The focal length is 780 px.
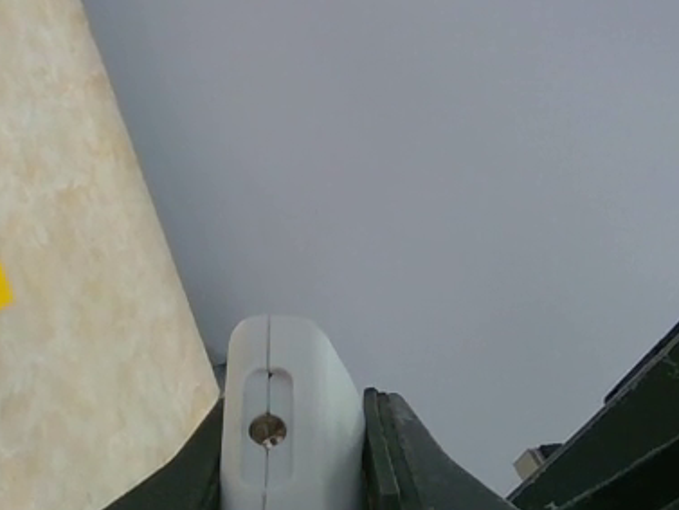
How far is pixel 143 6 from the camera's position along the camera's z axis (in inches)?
28.20

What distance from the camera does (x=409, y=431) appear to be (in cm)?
12.6

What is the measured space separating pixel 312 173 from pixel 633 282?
1.090 feet

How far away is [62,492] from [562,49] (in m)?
0.548

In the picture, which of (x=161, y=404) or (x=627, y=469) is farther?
(x=161, y=404)

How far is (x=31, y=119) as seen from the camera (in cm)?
53.0

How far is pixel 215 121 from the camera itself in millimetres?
748

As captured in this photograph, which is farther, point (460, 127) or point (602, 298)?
point (602, 298)

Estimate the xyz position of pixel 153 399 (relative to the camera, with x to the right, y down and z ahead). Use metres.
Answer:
(-0.151, 0.117, 0.622)

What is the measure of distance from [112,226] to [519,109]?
0.378 metres

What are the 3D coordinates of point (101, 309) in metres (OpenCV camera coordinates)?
(-0.176, 0.040, 0.568)

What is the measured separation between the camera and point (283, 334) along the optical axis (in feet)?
0.375

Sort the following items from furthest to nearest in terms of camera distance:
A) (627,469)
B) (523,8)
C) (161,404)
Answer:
(523,8) > (161,404) > (627,469)

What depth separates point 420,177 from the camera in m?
0.754

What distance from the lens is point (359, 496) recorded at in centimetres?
10.6

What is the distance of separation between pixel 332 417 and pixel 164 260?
0.624 m

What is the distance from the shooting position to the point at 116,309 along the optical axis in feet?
1.938

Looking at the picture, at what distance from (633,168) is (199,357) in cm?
44.6

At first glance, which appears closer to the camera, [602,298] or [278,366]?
[278,366]

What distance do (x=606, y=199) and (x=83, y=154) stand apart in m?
0.474

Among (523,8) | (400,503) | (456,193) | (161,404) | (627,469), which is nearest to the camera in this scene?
(400,503)

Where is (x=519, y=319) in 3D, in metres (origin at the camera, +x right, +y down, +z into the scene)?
(0.183, 0.067, 0.797)

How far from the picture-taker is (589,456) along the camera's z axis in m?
0.184
